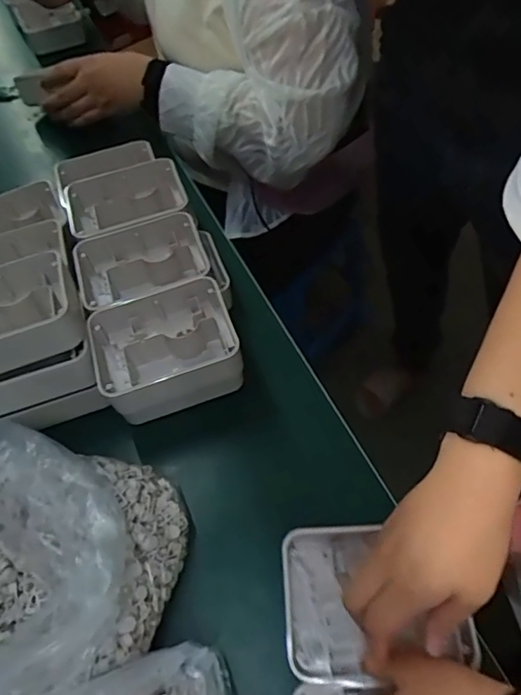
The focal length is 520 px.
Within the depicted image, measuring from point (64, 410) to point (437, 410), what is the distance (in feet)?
3.217

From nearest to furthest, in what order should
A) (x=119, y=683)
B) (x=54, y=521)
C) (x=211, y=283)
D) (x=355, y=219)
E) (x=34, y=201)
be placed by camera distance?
(x=119, y=683) < (x=54, y=521) < (x=211, y=283) < (x=34, y=201) < (x=355, y=219)

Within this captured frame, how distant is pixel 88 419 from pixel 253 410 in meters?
0.175

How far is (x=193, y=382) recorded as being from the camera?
0.459 m

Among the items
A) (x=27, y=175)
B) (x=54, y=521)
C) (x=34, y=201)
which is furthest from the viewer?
(x=27, y=175)

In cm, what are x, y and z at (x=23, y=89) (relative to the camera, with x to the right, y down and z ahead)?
(-34.7, -37.8, 75.8)

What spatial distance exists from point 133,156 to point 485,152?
44.0cm

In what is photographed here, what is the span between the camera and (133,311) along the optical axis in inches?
19.58

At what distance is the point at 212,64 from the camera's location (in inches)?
27.68

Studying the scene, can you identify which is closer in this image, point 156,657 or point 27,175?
point 156,657

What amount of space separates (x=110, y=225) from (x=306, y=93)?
0.945ft

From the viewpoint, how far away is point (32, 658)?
0.325 meters

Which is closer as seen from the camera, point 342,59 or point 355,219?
point 342,59

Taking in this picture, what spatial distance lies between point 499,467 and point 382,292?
3.123 ft

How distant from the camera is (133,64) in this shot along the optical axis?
680mm

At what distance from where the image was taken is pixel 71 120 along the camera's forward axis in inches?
28.33

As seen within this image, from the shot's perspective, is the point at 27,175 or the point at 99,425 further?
the point at 27,175

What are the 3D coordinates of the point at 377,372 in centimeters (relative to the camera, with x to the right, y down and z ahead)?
(29.0, 6.2, 128.4)

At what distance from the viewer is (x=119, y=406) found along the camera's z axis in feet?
1.497

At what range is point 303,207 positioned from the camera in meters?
0.859

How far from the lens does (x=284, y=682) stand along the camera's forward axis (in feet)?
1.283

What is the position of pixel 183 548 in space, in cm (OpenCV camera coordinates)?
(-6.4, 16.7, 43.0)

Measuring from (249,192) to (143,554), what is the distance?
59.5 cm
